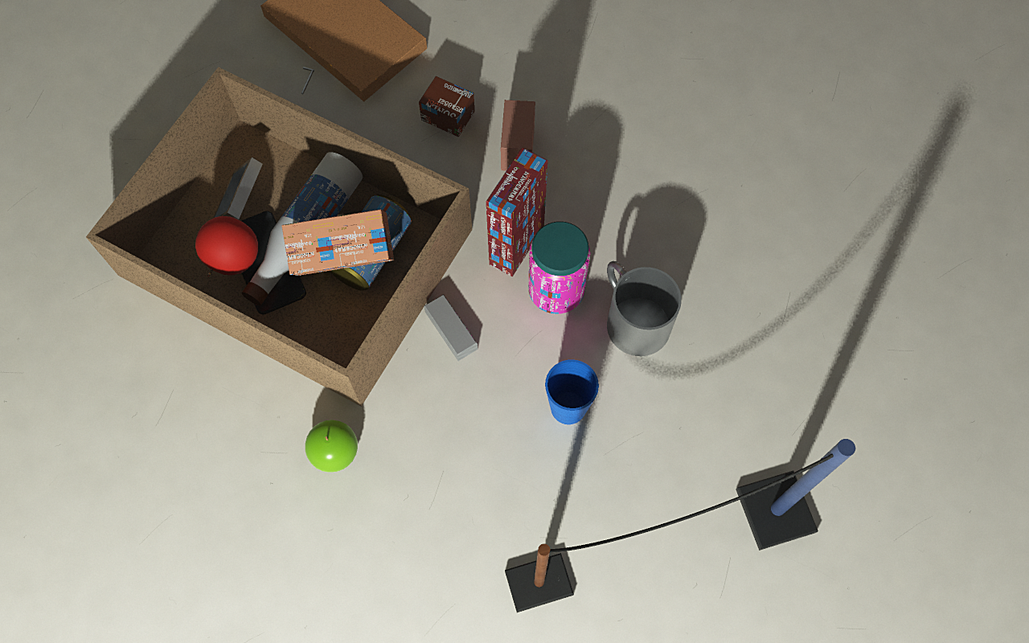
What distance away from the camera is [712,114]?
5.144 feet

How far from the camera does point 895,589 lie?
4.292 feet

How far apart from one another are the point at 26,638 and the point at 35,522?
0.468 feet

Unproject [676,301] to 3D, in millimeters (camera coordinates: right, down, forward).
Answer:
(212, -26, 1370)

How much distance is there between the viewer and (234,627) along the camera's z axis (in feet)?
4.237

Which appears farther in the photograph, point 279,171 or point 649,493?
point 279,171

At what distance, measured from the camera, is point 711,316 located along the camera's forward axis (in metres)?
1.446

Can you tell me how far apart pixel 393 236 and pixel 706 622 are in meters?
0.647

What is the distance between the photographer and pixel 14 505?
4.421 ft

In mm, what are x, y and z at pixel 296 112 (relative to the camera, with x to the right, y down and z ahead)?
(-298, -286, 1433)

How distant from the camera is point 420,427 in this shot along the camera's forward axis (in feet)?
4.548

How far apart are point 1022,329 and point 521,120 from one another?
0.749 m

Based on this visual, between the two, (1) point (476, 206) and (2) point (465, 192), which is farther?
(1) point (476, 206)

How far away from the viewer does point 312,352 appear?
1298 millimetres

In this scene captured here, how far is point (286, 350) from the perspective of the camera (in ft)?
4.363

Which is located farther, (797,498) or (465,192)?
(465,192)

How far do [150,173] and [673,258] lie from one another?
2.378ft
